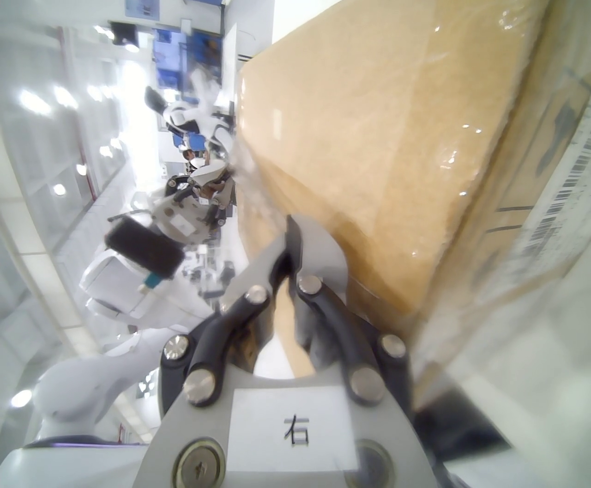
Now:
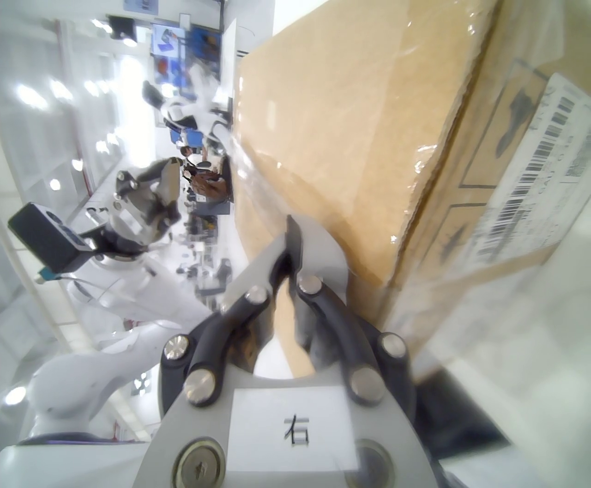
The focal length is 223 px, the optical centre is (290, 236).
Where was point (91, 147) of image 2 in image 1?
[95, 151]
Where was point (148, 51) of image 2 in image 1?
[150, 56]
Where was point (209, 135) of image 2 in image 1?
[211, 138]
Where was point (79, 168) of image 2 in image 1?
[83, 173]
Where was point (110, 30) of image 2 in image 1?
[112, 36]
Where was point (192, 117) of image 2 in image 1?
[194, 121]
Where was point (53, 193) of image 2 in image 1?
[57, 198]
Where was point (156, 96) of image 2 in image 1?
[159, 101]
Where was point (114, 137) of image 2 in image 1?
[118, 142]
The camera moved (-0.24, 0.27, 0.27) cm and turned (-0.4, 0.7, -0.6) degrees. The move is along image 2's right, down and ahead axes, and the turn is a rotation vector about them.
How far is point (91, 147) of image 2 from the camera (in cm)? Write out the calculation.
Match in image 1: (95, 151)
Lens distortion: too large to triangulate
Estimated depth: about 500.7 cm
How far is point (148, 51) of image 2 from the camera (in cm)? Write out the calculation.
Match in image 1: (150, 56)
Lens distortion: too large to triangulate
Estimated depth: about 451.6 cm
